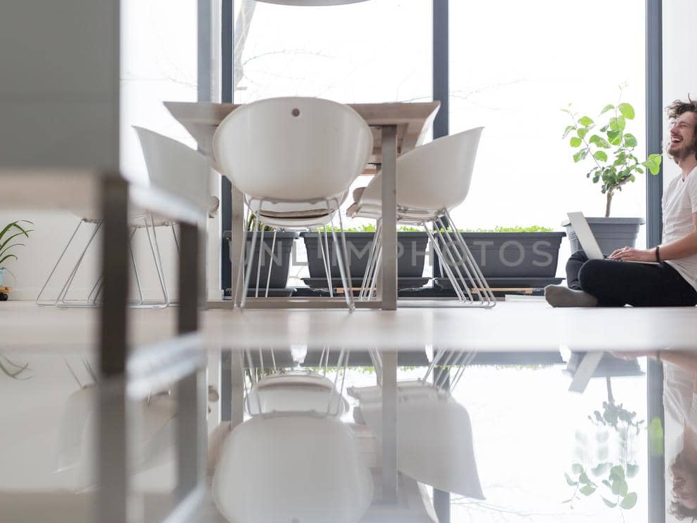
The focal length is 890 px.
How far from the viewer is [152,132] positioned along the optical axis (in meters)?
3.05

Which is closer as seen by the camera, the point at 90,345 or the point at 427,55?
the point at 90,345

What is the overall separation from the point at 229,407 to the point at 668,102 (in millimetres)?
4916

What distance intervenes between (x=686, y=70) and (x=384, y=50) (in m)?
1.90

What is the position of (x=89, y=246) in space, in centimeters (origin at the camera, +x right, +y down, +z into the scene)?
(-138, -8, 481)

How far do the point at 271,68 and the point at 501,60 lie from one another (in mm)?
1479

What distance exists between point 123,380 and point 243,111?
81.1 inches

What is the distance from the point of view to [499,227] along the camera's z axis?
18.0 ft

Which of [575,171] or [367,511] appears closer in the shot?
[367,511]

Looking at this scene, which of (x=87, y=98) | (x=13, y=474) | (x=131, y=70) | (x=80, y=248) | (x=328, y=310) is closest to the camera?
(x=13, y=474)

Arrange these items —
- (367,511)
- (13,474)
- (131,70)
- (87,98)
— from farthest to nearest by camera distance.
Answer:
(131,70)
(87,98)
(13,474)
(367,511)

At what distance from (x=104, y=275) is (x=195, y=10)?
478 cm

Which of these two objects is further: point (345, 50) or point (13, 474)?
point (345, 50)

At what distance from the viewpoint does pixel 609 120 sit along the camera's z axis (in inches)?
211

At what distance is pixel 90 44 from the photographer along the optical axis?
48.3 inches

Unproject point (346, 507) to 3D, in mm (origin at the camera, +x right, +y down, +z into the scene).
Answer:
(-1, 86, 313)

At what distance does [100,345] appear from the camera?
909 millimetres

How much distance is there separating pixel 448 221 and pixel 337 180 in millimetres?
845

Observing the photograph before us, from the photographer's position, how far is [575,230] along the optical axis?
3.89 meters

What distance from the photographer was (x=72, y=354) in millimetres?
1295

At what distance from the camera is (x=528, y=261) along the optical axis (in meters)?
5.23

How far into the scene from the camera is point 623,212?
5.54 metres

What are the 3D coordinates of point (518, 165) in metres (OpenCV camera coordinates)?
(1.09, -0.61, 5.62)
